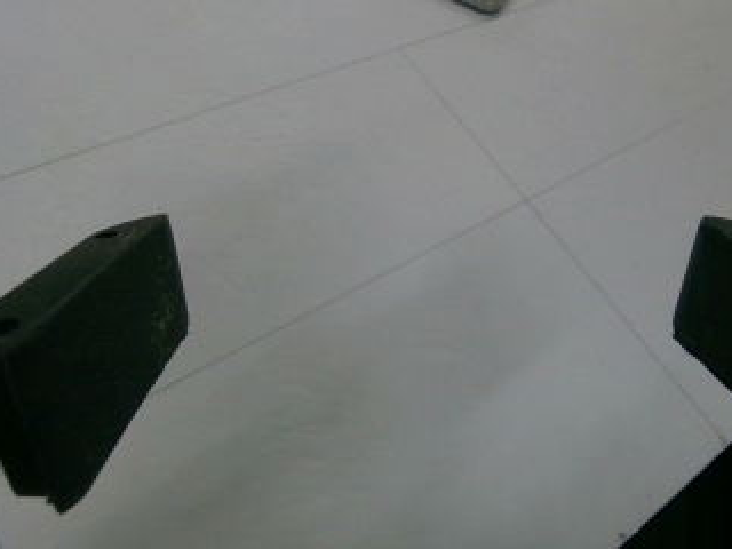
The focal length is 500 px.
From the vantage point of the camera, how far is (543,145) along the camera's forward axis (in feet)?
0.668

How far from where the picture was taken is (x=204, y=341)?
0.155m

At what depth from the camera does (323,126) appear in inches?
7.75

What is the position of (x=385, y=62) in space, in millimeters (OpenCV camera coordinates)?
(9, -92, 216)

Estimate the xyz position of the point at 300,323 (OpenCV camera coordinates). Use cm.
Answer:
(-2.1, 1.6, 16.0)

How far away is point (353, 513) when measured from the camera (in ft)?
0.450

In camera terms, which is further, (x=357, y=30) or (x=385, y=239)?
(x=357, y=30)

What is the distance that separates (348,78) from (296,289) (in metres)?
0.099

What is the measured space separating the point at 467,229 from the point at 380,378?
0.065 m

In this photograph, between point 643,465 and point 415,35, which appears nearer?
point 643,465

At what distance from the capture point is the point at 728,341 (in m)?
0.075

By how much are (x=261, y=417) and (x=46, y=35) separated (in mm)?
175

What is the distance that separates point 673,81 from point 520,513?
21.4 centimetres

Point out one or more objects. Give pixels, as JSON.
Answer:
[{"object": "phone case", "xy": [481, 5]}]

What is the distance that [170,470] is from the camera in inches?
5.45

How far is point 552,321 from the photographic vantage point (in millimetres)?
169

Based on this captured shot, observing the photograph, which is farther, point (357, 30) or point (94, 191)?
point (357, 30)

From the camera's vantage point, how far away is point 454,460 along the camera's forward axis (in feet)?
0.477
